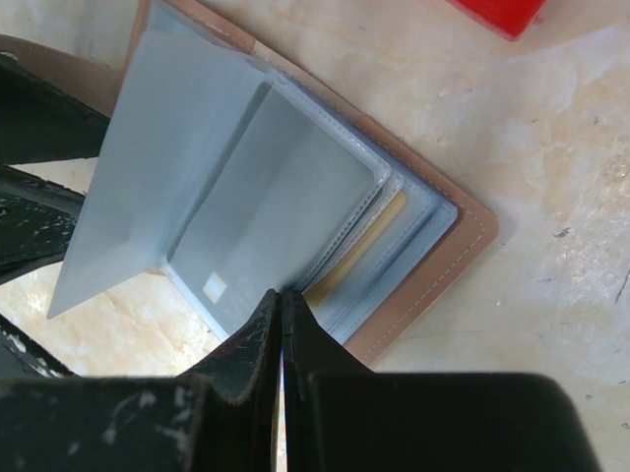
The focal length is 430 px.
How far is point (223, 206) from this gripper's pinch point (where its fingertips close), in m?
0.04

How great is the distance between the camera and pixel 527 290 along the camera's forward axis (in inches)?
5.37

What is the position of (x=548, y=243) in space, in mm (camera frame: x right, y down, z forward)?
(70, 2, 131)

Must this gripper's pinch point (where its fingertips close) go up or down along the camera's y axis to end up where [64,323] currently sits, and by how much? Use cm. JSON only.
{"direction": "down", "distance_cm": 2.8}

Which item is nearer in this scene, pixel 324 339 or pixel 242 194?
pixel 324 339

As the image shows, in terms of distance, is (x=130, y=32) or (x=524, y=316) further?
(x=130, y=32)

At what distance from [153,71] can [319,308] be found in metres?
0.10

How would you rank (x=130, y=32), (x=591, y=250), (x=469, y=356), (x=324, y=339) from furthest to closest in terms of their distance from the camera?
(x=130, y=32) → (x=469, y=356) → (x=591, y=250) → (x=324, y=339)

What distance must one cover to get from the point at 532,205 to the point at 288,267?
3.16 inches

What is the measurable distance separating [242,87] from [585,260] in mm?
121

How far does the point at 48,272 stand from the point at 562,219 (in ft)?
0.81

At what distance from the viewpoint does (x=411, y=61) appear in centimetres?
13.4

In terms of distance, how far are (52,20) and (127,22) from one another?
0.152 feet

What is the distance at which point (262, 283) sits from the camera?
6.19 inches

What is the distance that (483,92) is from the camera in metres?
0.13

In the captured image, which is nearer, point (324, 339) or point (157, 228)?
point (324, 339)

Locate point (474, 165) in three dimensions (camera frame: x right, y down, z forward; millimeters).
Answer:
(49, -22, 134)

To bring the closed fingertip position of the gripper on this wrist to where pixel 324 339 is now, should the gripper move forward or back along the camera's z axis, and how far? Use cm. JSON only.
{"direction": "back", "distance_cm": 5.1}

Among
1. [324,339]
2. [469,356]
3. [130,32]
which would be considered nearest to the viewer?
[324,339]

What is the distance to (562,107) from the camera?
12.2 centimetres

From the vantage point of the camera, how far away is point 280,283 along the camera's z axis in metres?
0.15

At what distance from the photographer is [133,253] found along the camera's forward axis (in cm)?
15.9

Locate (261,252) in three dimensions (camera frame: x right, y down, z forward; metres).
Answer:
(-0.020, 0.006, 0.155)

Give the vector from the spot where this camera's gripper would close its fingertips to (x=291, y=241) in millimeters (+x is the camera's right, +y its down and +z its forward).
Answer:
(3, -20, 1)

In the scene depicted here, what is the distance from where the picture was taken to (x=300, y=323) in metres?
0.11

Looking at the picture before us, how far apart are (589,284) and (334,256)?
0.08 metres

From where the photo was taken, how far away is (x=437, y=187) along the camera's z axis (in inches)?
5.48
